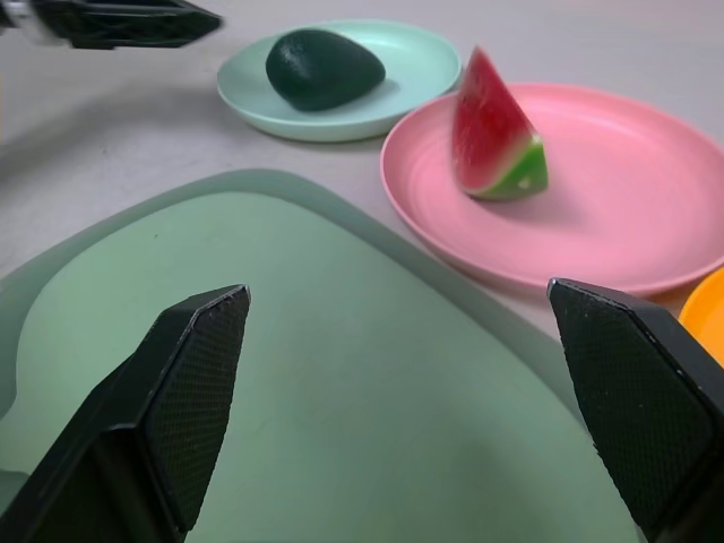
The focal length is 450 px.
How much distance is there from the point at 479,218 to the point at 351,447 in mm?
148

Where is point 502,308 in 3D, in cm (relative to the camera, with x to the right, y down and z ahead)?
(7.1, 1.8, 21.5)

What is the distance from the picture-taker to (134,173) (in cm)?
31.9

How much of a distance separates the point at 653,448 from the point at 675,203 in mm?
234

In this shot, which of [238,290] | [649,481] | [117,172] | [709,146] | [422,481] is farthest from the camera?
[117,172]

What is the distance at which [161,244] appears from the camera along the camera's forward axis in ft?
0.858

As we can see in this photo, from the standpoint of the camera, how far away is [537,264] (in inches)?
9.08

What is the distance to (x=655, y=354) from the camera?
0.067 metres

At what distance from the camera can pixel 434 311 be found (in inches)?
8.53

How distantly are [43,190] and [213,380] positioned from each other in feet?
1.046

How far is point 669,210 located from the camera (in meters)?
0.245

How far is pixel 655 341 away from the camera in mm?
69

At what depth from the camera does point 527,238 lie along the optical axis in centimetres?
24.4

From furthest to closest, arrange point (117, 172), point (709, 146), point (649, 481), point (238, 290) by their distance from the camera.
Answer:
point (117, 172)
point (709, 146)
point (238, 290)
point (649, 481)

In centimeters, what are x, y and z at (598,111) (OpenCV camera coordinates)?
(16.3, -10.7, 29.7)

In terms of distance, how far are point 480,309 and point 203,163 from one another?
221 mm

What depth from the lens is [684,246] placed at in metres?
0.223

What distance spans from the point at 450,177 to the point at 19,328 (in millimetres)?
257

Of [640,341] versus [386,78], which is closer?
[640,341]

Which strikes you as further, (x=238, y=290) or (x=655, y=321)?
(x=238, y=290)

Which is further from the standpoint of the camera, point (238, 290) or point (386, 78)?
point (386, 78)

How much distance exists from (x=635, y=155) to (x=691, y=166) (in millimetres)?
32

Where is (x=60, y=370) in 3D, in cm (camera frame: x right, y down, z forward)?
(-14.1, 4.8, 21.1)
